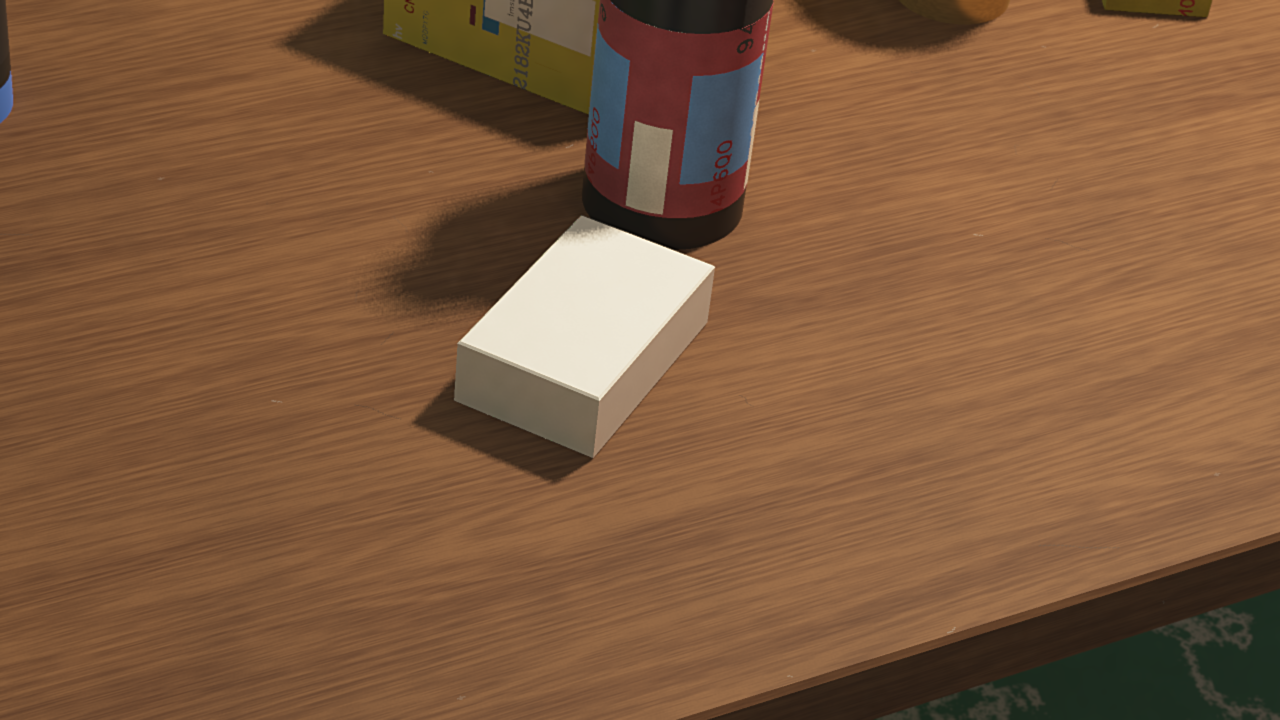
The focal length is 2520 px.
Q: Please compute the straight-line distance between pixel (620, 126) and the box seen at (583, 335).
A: About 10.0 centimetres
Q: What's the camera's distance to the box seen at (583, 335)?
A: About 86.7 centimetres
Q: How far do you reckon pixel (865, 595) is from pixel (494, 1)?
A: About 32.2 centimetres
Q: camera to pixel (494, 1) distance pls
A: About 101.3 centimetres
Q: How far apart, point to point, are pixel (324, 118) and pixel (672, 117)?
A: About 16.2 centimetres
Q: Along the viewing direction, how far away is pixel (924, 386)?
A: About 90.6 centimetres
